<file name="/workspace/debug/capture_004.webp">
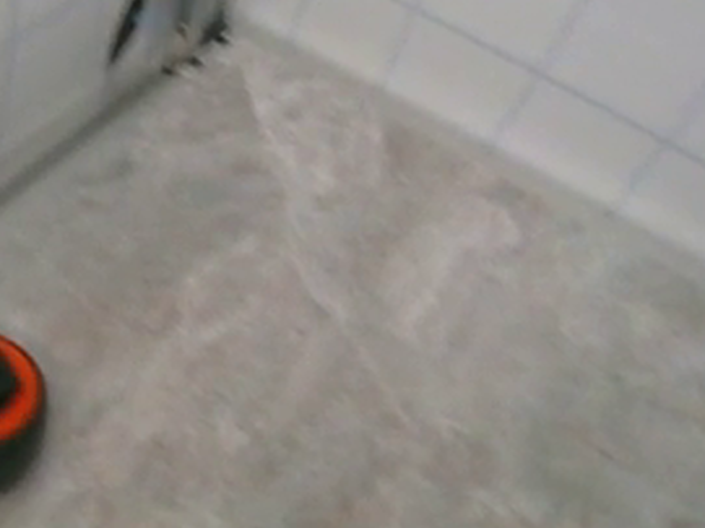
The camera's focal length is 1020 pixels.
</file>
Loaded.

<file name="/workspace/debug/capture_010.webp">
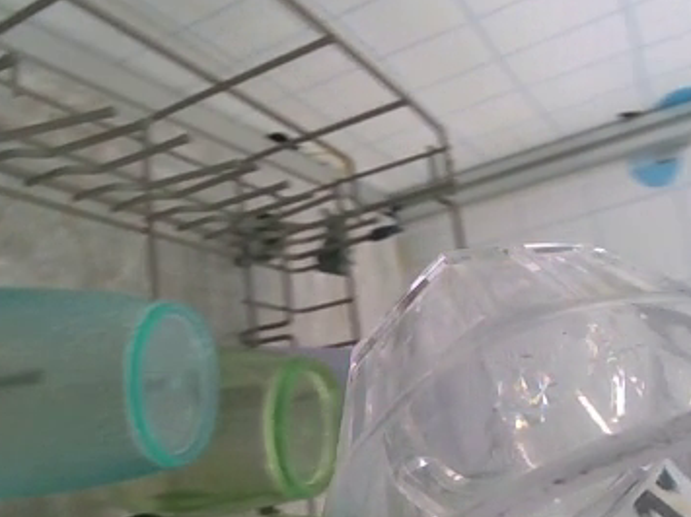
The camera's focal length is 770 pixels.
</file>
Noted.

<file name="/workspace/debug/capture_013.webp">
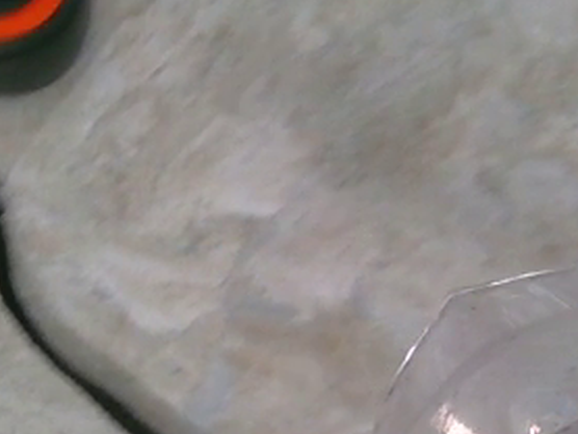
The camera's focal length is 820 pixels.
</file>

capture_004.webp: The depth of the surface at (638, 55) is 525 mm.
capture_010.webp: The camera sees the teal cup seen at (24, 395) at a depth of 232 mm.
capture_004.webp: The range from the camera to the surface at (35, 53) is 483 mm.
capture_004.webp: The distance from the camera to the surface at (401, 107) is 563 mm.
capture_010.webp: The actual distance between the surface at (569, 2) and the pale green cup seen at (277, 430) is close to 400 mm.
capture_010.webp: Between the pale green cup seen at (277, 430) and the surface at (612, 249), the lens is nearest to the pale green cup seen at (277, 430).
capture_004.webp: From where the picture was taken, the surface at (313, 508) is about 370 mm away.
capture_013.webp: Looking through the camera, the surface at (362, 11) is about 293 mm away.
